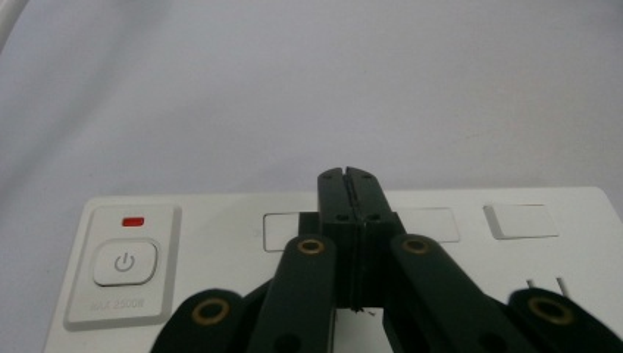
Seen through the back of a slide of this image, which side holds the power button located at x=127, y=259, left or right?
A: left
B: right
B
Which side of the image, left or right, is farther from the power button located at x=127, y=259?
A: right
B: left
A
